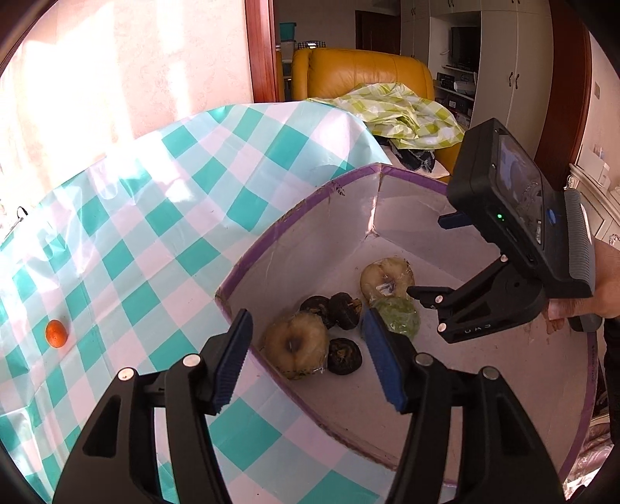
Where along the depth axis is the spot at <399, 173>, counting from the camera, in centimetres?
25.4
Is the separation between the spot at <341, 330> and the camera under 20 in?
Yes
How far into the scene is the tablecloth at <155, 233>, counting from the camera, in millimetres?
339
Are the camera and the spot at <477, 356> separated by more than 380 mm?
No
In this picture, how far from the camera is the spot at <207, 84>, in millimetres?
501
